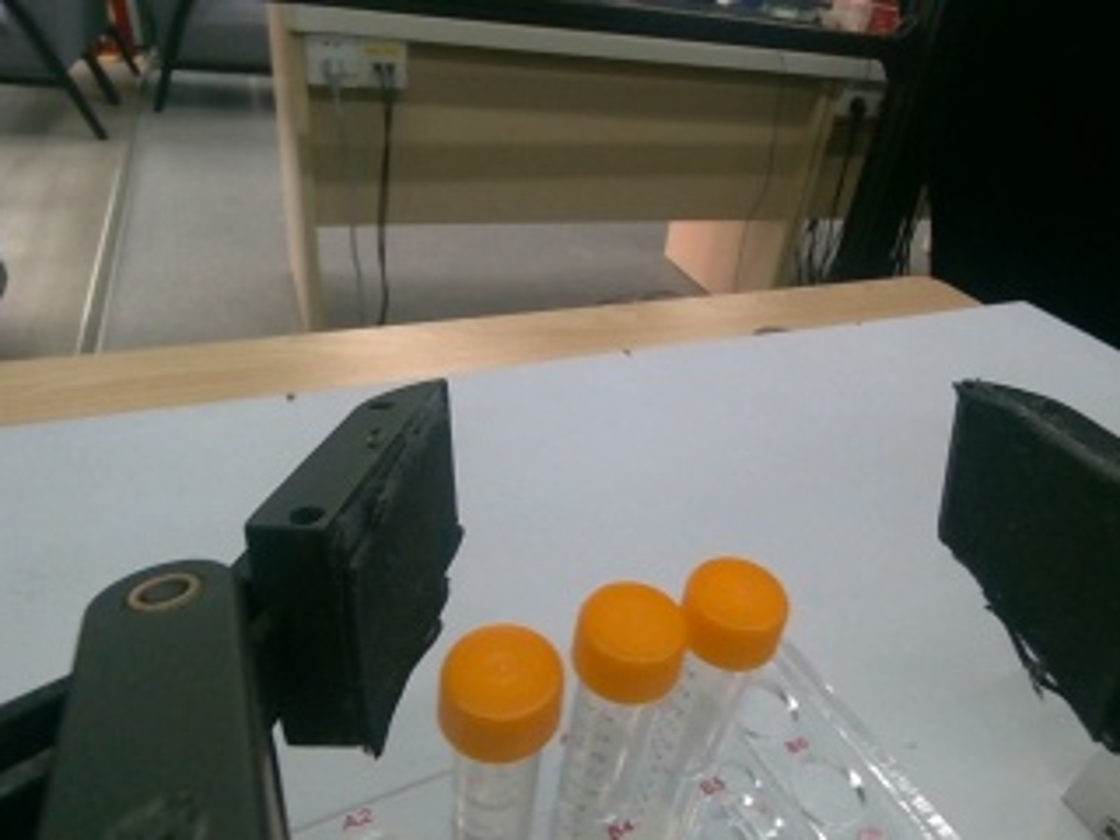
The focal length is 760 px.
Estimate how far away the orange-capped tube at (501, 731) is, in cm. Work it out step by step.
Real span ≈ 1.8 cm
Endpoints: (442, 731), (554, 731)
Span in pixels = 554 - 442 = 112 px
Depth = focal length * real span / span in pixels = 760 * 1.8 / 112 = 12.2 cm
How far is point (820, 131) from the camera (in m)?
1.774
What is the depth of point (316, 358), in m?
0.460
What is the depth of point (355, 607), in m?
0.069
